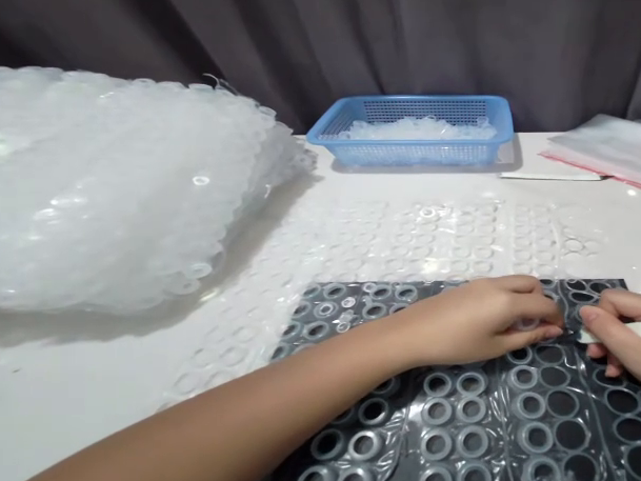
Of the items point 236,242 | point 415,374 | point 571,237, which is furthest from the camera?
point 236,242

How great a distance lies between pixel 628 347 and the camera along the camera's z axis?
15.5 cm

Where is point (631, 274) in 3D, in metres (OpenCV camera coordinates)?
(0.271, 0.049, 0.235)

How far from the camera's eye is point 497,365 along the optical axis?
0.752 ft

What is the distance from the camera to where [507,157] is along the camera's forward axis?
42.4 cm

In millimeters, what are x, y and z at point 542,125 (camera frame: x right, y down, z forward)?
(334, -250, 451)

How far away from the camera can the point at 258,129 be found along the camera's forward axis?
1.390 ft

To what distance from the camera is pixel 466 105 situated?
495mm

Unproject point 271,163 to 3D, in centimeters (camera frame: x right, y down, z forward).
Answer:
(-5.2, -12.1, 45.6)

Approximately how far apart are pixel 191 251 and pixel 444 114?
1.396 ft

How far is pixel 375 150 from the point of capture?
1.504 feet

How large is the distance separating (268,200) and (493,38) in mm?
413

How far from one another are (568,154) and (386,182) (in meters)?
0.267

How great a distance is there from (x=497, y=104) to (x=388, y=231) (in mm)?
340

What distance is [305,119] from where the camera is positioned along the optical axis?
0.596 metres

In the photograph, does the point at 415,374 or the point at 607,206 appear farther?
the point at 607,206

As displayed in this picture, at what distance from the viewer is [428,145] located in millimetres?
430

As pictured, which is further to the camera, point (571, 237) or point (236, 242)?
point (236, 242)

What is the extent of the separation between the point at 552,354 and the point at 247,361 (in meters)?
0.231

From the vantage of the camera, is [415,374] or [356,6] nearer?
[415,374]

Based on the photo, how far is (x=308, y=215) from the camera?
436 millimetres

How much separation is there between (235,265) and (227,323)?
0.080 metres

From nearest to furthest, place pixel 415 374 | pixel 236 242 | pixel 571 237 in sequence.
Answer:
pixel 415 374
pixel 571 237
pixel 236 242
